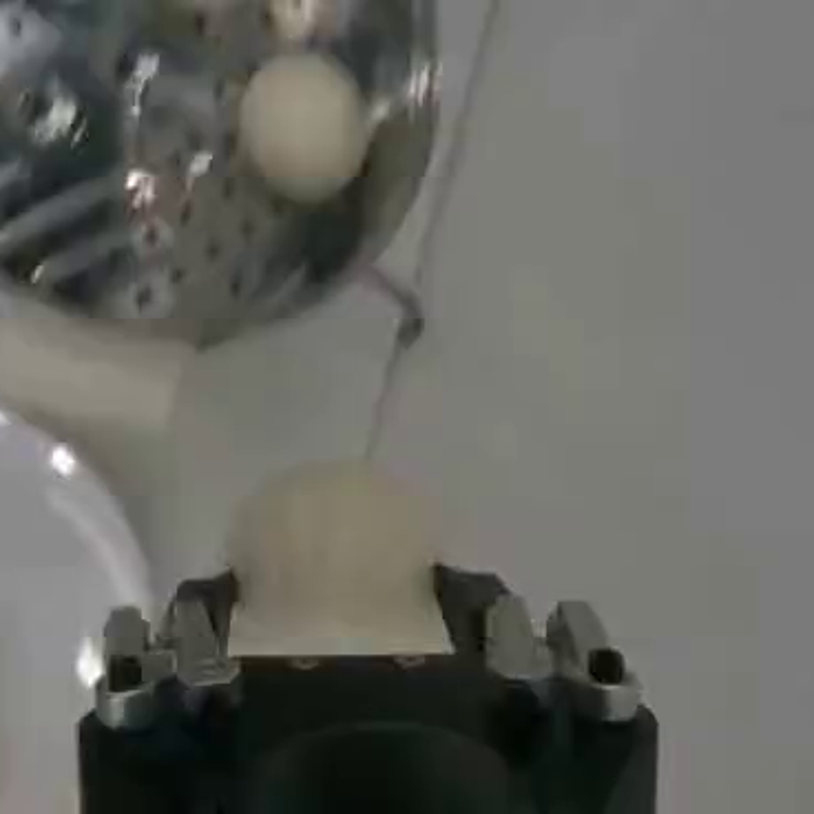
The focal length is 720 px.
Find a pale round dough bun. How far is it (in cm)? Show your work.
Location: (304, 124)
Edges: (256, 75), (354, 174)
Size in the image = sqrt((354 - 256)^2 + (174 - 75)^2) = 139 px
Actual size: about 7.4 cm
Depth = focal length * actual size / size in the image = 720 * 7.4 / 139 = 38.3 cm
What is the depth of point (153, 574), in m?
0.51
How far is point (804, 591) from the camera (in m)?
0.69
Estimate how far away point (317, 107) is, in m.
0.37
